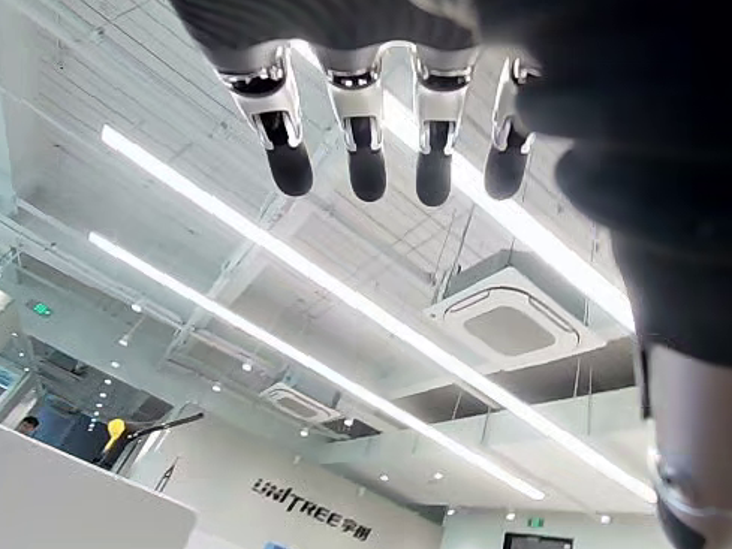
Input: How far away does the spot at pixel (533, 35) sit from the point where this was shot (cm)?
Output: 5.5cm
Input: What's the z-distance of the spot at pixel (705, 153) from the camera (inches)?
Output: 1.7in
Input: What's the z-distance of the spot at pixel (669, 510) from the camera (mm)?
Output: 66mm
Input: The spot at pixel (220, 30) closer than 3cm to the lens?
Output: No
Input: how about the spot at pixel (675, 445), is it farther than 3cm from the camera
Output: Yes
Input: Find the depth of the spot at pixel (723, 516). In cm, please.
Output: 5.8cm
